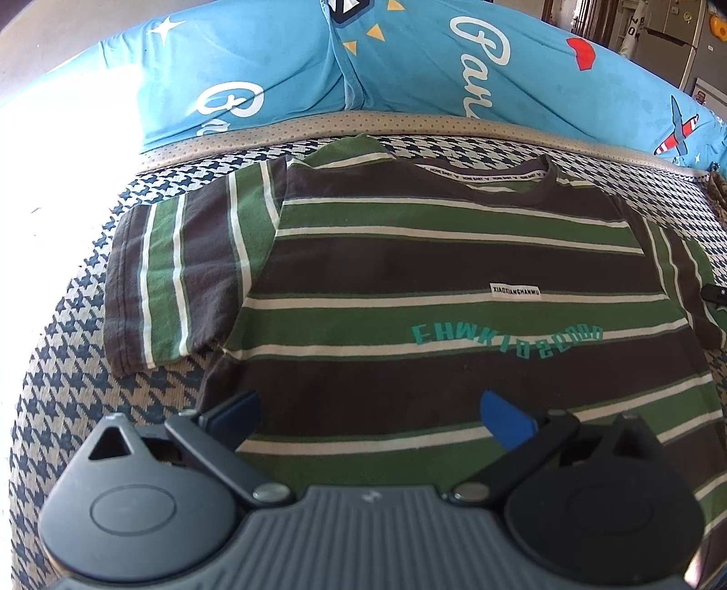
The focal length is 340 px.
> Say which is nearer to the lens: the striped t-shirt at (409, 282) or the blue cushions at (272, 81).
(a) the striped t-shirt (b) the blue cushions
a
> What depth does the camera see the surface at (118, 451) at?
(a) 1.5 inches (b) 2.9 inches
b
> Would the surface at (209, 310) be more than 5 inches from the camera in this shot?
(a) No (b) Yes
b
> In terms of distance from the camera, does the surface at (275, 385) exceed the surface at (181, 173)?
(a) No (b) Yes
a
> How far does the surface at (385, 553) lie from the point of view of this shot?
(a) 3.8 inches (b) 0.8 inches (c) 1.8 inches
c
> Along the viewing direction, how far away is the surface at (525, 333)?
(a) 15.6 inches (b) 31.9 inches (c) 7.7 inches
c
